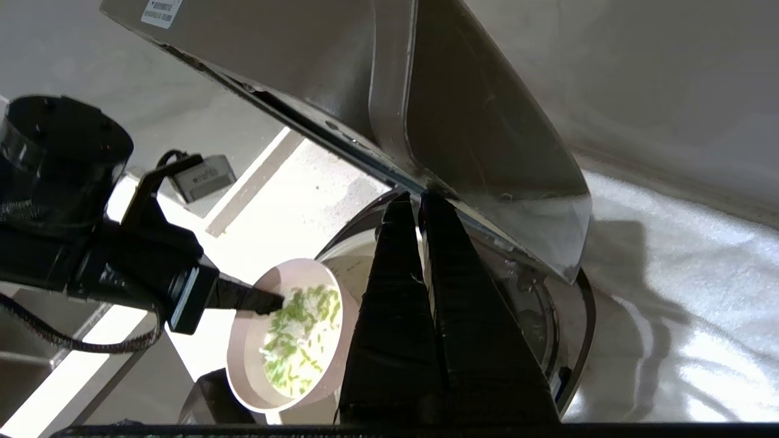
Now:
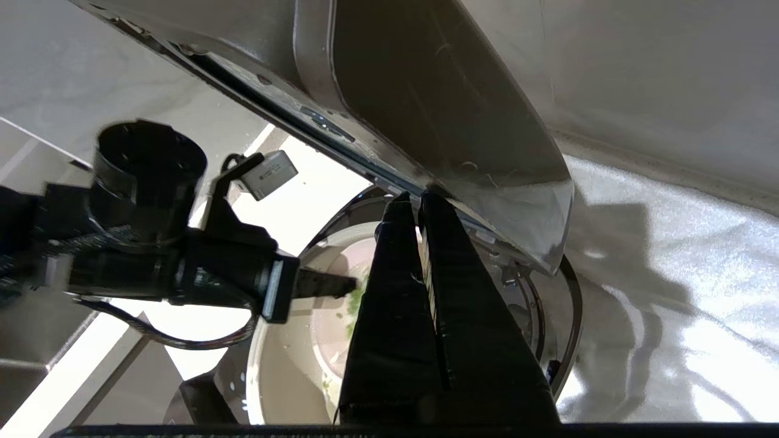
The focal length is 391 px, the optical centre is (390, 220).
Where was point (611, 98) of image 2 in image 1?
[625, 114]
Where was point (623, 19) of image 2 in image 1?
[640, 39]
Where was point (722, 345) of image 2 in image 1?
[730, 357]
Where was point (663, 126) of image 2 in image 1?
[675, 142]
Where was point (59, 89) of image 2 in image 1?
[84, 89]
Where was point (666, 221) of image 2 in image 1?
[676, 235]
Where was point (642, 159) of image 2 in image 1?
[653, 173]
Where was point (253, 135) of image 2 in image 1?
[268, 140]
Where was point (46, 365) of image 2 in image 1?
[50, 360]
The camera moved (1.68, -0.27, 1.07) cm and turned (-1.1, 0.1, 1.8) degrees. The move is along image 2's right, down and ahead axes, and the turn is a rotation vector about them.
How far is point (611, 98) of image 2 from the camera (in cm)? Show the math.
Same point in image 1: (625, 114)
Lens distortion: small
Without the rotation = (625, 114) rotated by (1.1, -0.1, -1.8) degrees = (622, 99)
Shift in x = 622 - 611 = 11 px
Pixels from centre = 622 - 390 = 232 px
Depth = (focal length · move right - pixels from centre · move ahead) / shift = (391 · 1.68 - 232 · 1.07) / 11 = (656.88 - 248.24) / 11 = 408.64 / 11 = 37.1 cm
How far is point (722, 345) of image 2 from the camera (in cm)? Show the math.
Same point in image 1: (730, 357)
Lens distortion: small
Without the rotation = (730, 357) rotated by (1.1, -0.1, -1.8) degrees = (731, 338)
Shift in x = 731 - 722 = 9 px, too small to triangulate
Depth ≈ 33.7 cm
